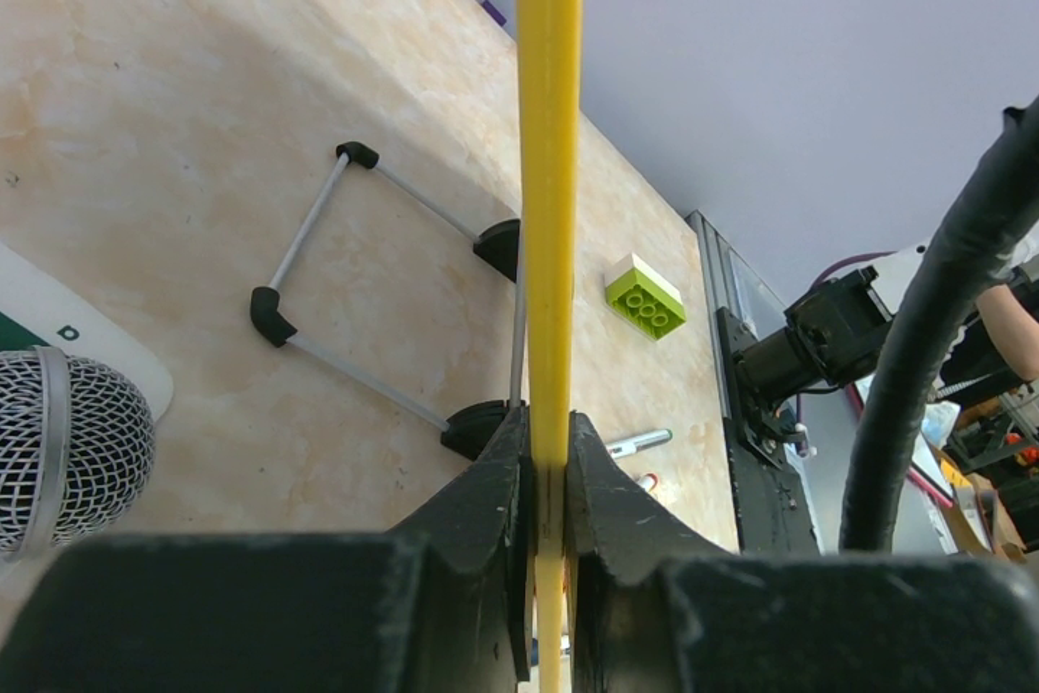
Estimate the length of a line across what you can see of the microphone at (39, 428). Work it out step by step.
Real size ~ 4.9 cm
Endpoints: (39, 347), (39, 552)
Size in pixels = 552 - 347 = 205 px
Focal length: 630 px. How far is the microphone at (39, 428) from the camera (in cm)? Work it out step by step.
Depth = focal length * real size / size in pixels = 630 * 4.9 / 205 = 15.1 cm
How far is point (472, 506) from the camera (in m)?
0.09
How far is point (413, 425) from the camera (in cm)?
28.5
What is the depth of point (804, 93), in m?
0.74
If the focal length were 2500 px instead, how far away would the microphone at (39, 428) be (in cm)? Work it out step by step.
Depth = focal length * real size / size in pixels = 2500 * 4.9 / 205 = 59.8 cm
